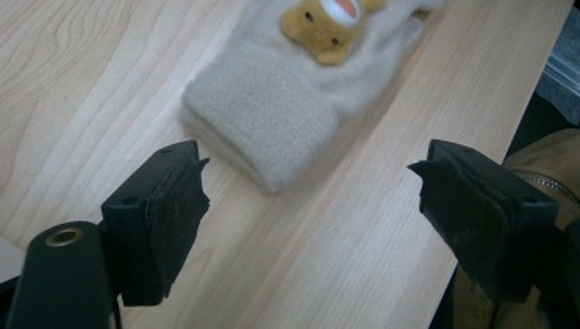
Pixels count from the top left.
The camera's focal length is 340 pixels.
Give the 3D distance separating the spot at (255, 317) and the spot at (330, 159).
3.9 inches
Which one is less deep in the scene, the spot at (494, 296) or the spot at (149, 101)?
the spot at (494, 296)
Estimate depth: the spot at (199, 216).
3.9 inches
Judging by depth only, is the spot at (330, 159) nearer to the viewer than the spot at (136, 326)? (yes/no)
no
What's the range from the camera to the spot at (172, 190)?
3.2 inches
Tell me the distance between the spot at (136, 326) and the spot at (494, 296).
6.5 inches
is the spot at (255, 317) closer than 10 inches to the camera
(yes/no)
yes
